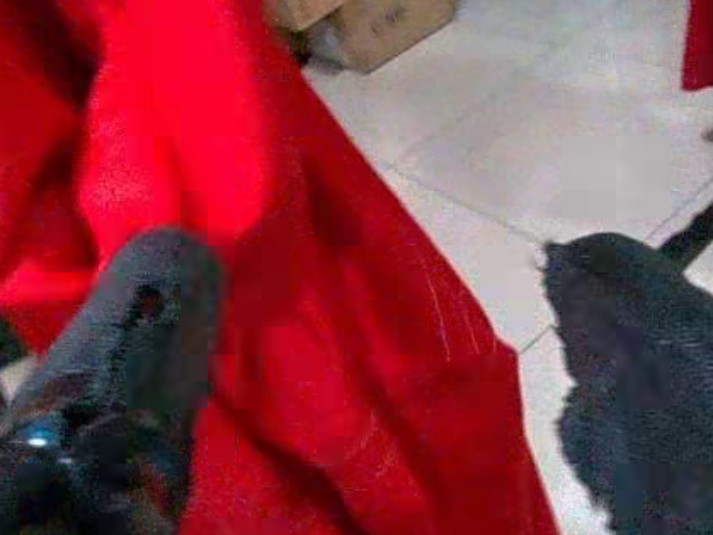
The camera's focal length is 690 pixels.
From the camera's viewpoint, is the surface at (598, 385) closer in than the surface at (97, 489)? No.
Say how far the surface at (698, 51) is from the surface at (703, 299). Measure in centimeters. Round it. Spell it out. One hundred two centimetres.
For this image, determine the depth of the surface at (703, 299). Measure in centimeters. Round it. Spell it out. Eight centimetres.
